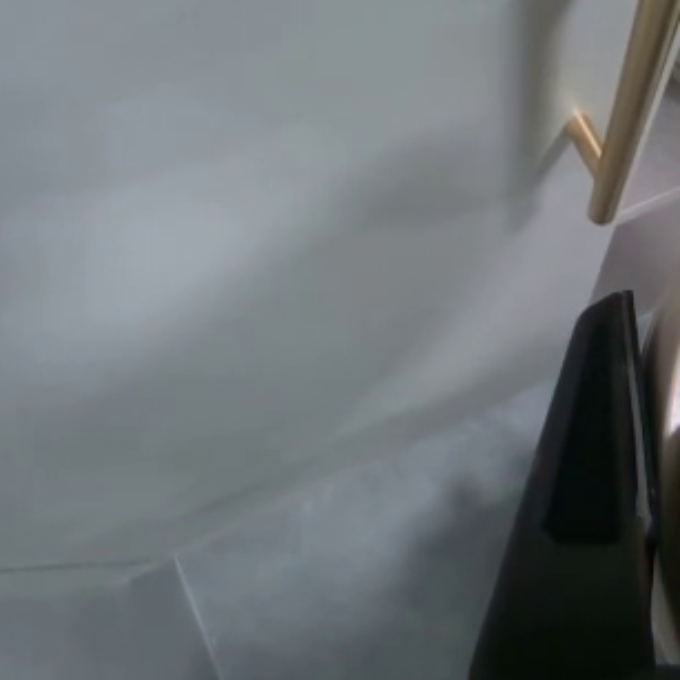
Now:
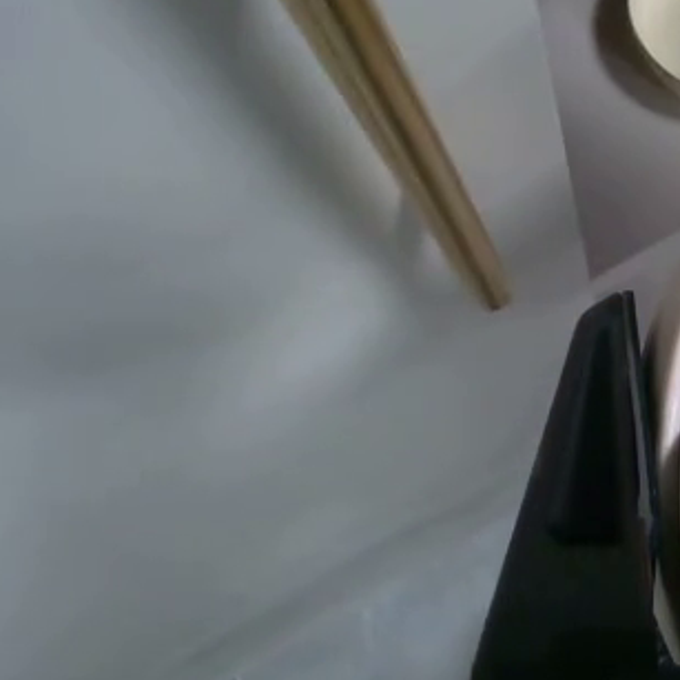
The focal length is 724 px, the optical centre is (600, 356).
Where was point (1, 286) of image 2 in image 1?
[343, 173]
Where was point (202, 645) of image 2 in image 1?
[194, 508]
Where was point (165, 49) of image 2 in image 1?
[516, 46]
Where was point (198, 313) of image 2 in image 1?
[411, 208]
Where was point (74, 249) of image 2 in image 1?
[391, 155]
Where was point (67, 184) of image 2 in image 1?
[420, 115]
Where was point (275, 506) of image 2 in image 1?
[335, 376]
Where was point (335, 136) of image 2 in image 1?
[554, 103]
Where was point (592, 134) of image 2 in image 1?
hidden
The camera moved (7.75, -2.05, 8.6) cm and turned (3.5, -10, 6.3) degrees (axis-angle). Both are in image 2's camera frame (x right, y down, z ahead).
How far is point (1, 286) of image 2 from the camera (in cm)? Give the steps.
In image 1: (343, 173)
Lens distortion: too large to triangulate
Depth by eye ≈ 14.3 cm
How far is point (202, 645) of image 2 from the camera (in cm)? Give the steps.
In image 1: (194, 508)
Lens distortion: small
With the camera's turn undone = (194, 508) rotated by (-3.5, 10, -6.3) degrees = (361, 576)
Shift in x = 361 − 202 = 159 px
Pixels from centre = 361 − 600 = -239 px
Depth = (focal length × move right − pixels from centre × move ahead) / shift = (724 × 7.75 − (-239) × 8.6) / 159 = (5611 − (-2055.4)) / 159 = 7666.4 / 159 = 48.2 cm
